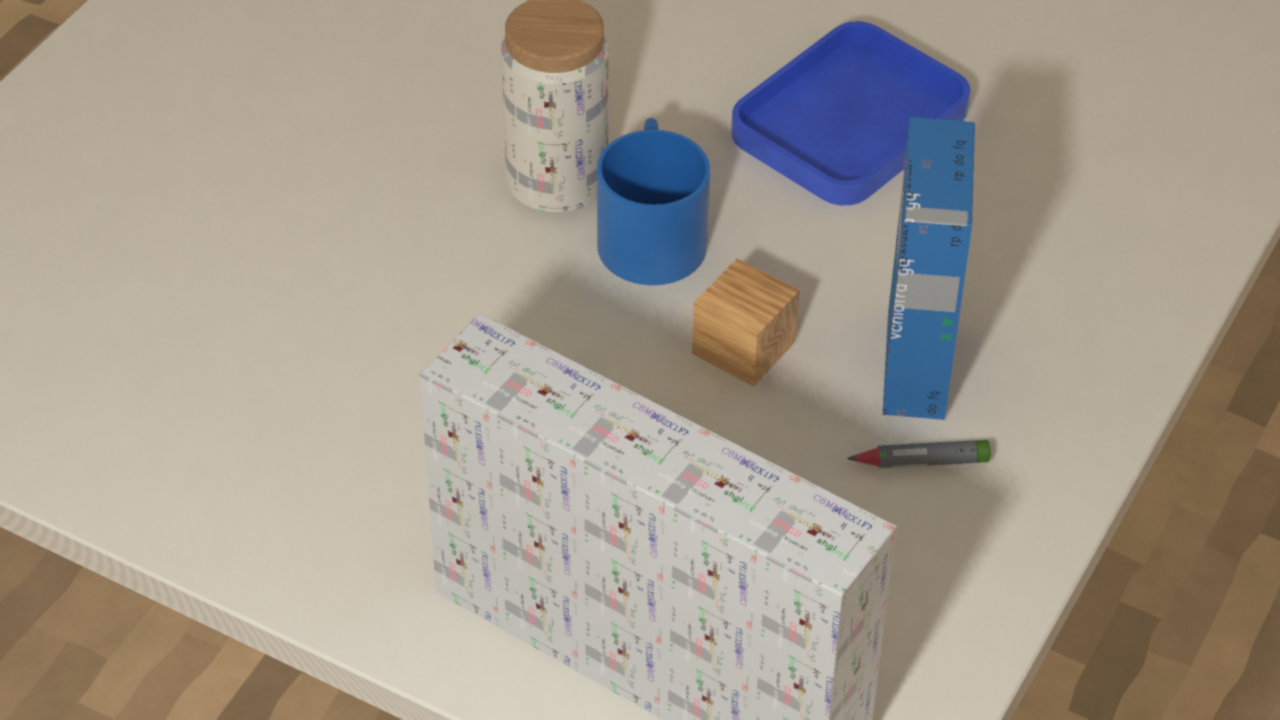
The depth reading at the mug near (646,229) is 187 cm.
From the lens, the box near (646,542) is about 155 cm away.
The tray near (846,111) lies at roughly 203 cm from the camera.
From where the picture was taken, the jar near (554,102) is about 188 cm away.
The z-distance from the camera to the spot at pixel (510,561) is 165 cm.
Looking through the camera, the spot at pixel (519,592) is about 167 cm away.
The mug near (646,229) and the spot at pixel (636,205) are 2 cm apart.
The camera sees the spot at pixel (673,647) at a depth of 160 cm.
